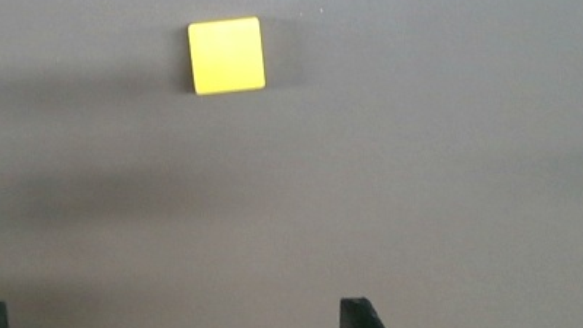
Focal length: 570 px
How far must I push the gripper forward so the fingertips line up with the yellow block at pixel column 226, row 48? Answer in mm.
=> 238
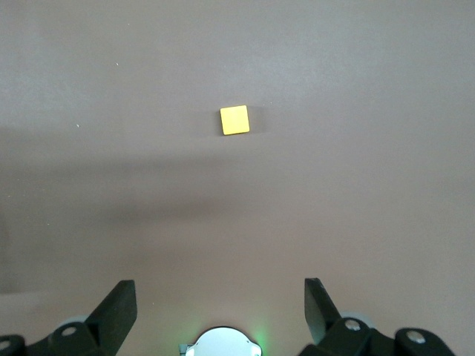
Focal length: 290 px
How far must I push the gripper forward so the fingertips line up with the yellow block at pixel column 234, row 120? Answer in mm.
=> 395
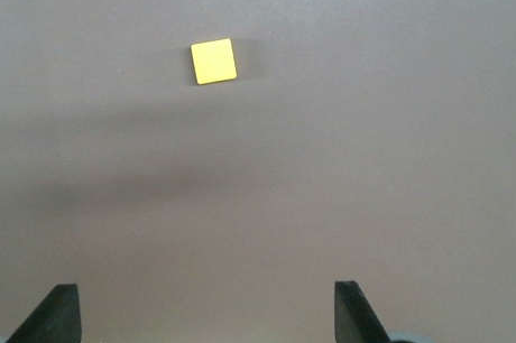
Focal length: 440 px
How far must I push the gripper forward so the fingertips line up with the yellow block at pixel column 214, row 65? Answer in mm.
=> 391
